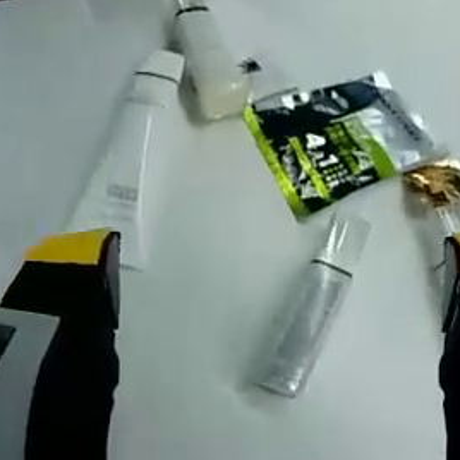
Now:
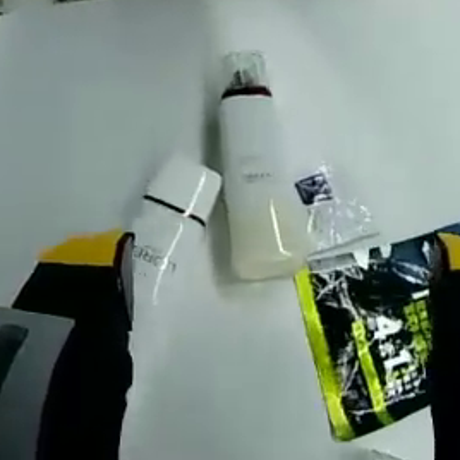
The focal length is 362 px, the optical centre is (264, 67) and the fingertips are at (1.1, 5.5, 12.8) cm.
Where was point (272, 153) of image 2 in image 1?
[220, 39]
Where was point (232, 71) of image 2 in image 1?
[180, 1]
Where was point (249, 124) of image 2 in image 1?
[200, 25]
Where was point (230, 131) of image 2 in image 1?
[187, 30]
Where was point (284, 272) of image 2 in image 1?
[237, 110]
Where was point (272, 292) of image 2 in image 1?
[229, 125]
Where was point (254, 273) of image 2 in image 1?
[217, 112]
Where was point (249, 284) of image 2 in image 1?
[213, 121]
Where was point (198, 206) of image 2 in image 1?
[173, 72]
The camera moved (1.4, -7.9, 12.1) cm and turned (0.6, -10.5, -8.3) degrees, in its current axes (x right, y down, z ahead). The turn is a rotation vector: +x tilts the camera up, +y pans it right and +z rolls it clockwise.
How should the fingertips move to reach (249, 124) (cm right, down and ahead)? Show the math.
In image 1: (200, 25)
Lens distortion: small
Without the rotation = (200, 25) rotated by (-0.6, 10.5, 8.3) degrees = (273, 25)
Disparity in y = 25 − 124 = -99 px
Pixels from centre = 25 − 67 = -42 px
Depth = (focal length × move down − pixels from centre × move ahead) ÷ disparity = (362 × (-7.9) − (-42) × 12.1) ÷ (-99) = (-2859.8 − (-508.2)) ÷ (-99) = -2351.6 ÷ (-99) = 23.8 cm
Right of the camera = (x − centre x) × depth ÷ focal length = (249 − 264) × 23.8 ÷ 362 = -1.0 cm
Down from the camera = (y − centre y) × depth ÷ focal length = (124 − 67) × 23.8 ÷ 362 = 3.7 cm
From the fingertips = (right, down, depth) − fingertips = (-1.0, 3.7, 23.8) − (1.1, 5.5, 12.8) = (-2.1, -1.8, 11.0) cm
Between the fingers? no
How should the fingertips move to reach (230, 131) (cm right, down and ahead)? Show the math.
In image 1: (187, 30)
Lens distortion: small
Without the rotation = (187, 30) rotated by (-0.6, 10.5, 8.3) degrees = (260, 29)
Disparity in y = 29 − 131 = -102 px
Pixels from centre = 29 − 67 = -38 px
Depth = (focal length × move down − pixels from centre × move ahead) ÷ disparity = (362 × (-7.9) − (-38) × 12.1) ÷ (-102) = (-2859.8 − (-459.8)) ÷ (-102) = -2400 ÷ (-102) = 23.5 cm
Right of the camera = (x − centre x) × depth ÷ focal length = (230 − 264) × 23.5 ÷ 362 = -2.2 cm
Down from the camera = (y − centre y) × depth ÷ focal length = (131 − 67) × 23.5 ÷ 362 = 4.2 cm
From the fingertips = (right, down, depth) − fingertips = (-2.2, 4.2, 23.5) − (1.1, 5.5, 12.8) = (-3.3, -1.3, 10.7) cm
Between the fingers? no
